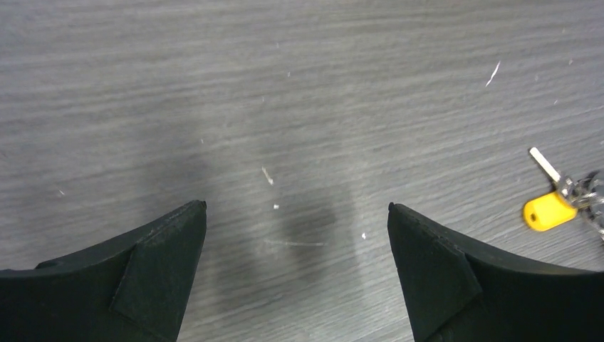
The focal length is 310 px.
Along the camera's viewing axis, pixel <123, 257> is 8 centimeters out.
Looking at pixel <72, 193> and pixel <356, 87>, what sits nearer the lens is pixel <72, 193>.
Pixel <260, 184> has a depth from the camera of 17 centimeters.
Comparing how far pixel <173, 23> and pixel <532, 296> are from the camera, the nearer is pixel <532, 296>.
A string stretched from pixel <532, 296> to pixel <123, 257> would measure 9 centimeters.
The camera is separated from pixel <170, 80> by 17 centimeters.
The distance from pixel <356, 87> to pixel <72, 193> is 17 centimeters.
